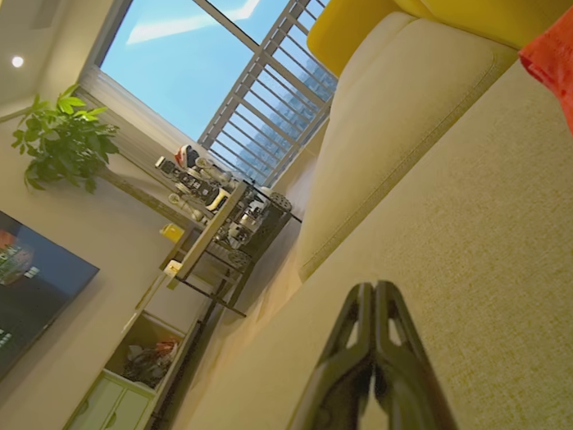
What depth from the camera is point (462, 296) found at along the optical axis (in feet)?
0.742

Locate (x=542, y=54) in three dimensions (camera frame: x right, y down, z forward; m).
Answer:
(0.154, -0.099, 0.230)

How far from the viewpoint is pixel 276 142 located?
14.313 ft

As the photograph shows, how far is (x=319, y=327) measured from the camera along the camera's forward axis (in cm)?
38.5

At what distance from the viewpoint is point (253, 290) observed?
8.803ft

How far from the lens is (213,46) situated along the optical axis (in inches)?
160.19

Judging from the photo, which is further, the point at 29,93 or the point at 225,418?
the point at 29,93

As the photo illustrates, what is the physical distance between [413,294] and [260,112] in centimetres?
413.1

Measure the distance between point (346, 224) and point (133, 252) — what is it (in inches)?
120.44

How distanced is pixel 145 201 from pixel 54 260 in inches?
39.50

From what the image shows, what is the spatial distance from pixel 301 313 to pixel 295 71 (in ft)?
12.597

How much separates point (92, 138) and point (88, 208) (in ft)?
1.826

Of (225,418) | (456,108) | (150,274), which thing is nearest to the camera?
(225,418)

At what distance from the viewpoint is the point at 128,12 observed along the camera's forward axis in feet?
13.431

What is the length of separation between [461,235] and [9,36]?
4.016m

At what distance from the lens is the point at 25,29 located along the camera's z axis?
3.526m

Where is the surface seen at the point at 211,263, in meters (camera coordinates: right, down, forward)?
(-0.593, 0.404, 3.443)

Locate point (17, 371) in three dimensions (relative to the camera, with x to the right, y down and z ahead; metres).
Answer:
(-1.485, 0.878, 2.456)

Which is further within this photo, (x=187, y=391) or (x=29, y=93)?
(x=29, y=93)

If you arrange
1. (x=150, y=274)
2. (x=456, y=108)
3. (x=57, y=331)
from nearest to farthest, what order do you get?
(x=456, y=108), (x=57, y=331), (x=150, y=274)

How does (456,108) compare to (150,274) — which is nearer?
(456,108)

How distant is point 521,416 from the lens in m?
0.154

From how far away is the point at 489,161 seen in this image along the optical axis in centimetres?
29.2
